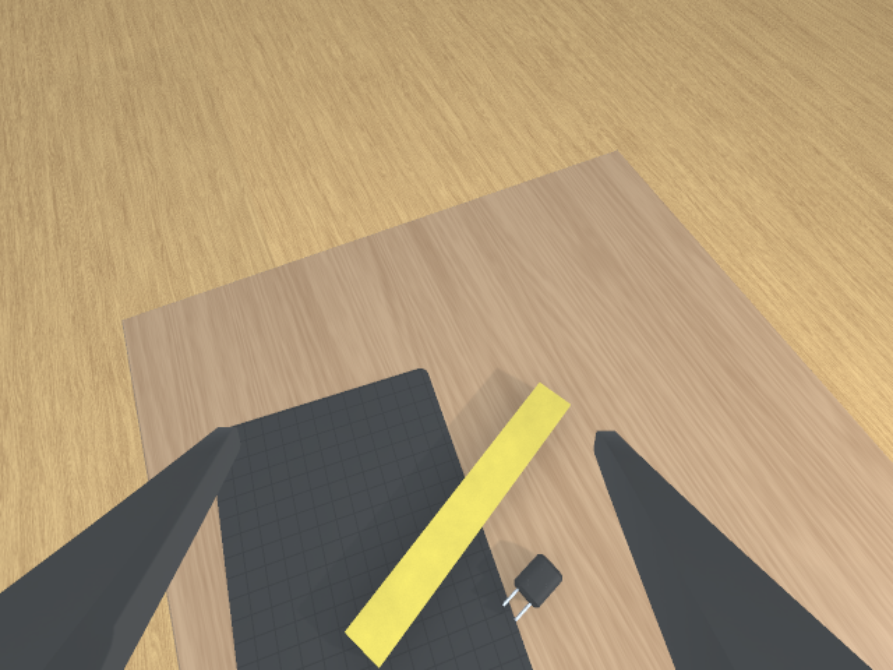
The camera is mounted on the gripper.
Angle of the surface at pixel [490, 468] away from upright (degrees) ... 90 deg
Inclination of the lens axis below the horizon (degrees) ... 62 deg
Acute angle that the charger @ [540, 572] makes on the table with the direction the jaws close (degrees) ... 43 deg
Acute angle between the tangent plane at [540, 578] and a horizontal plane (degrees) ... 0 deg
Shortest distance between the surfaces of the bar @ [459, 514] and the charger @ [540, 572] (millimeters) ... 42 mm
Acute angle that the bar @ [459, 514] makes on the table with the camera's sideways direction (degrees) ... 51 deg
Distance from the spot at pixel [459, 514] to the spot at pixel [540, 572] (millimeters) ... 73 mm
